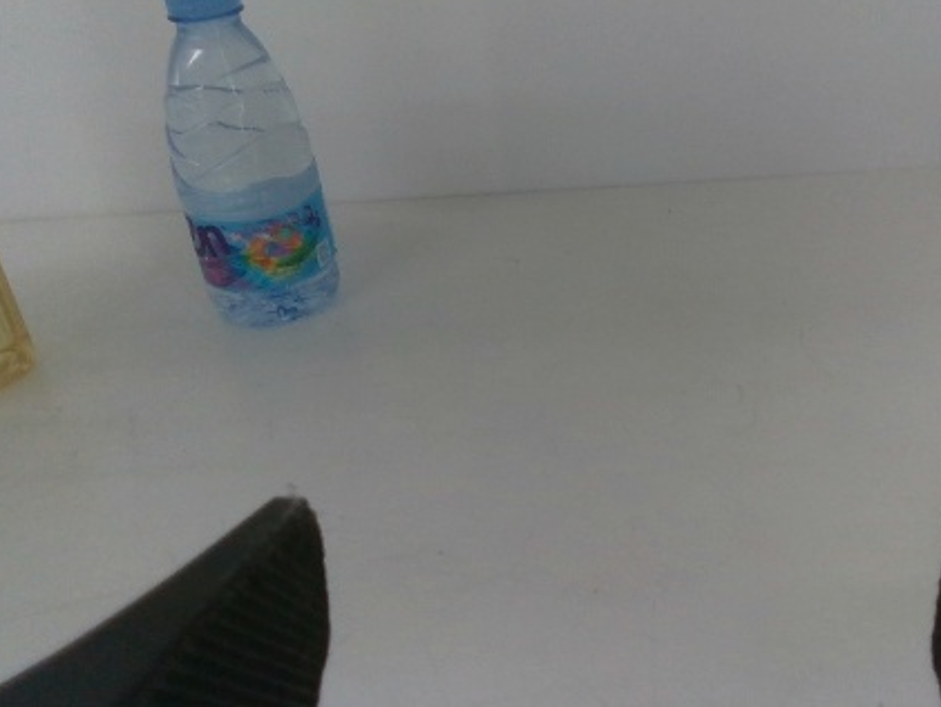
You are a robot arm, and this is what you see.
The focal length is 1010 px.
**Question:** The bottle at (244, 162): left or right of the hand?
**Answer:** Left

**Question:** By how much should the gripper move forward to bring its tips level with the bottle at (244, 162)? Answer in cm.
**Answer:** 36.8 cm

